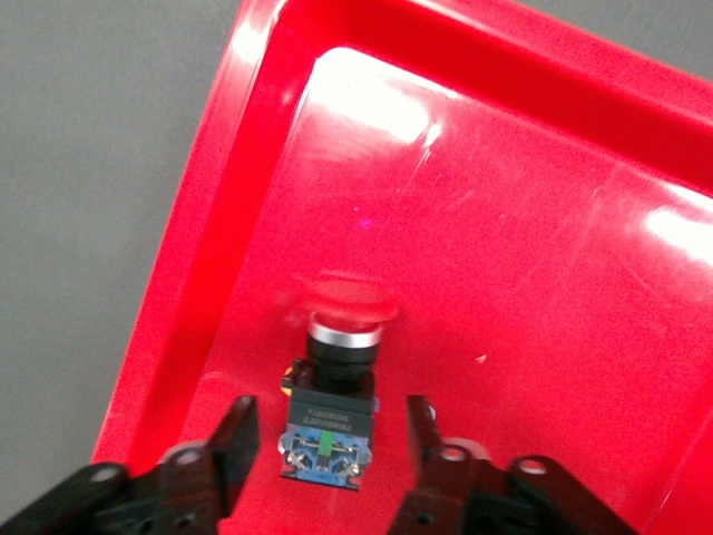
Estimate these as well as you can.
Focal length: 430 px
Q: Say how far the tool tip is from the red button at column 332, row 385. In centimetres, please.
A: From the fingertips, the distance to the red button at column 332, row 385 comes to 1.9 centimetres.
